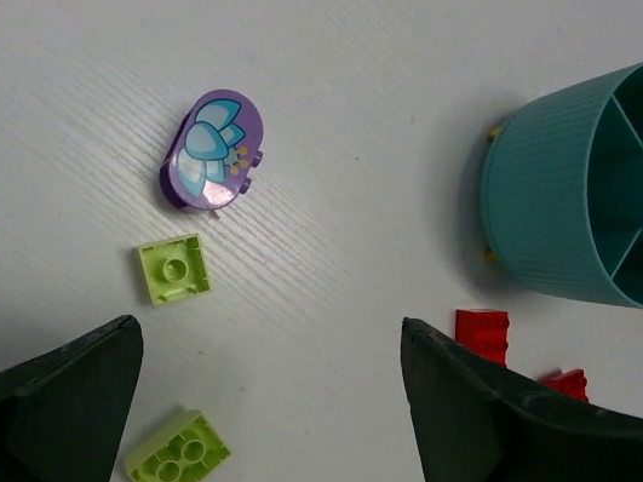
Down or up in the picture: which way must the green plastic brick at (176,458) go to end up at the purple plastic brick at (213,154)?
Up.
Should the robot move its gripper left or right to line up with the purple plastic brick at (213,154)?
Left.
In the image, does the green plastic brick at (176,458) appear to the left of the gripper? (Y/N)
Y.
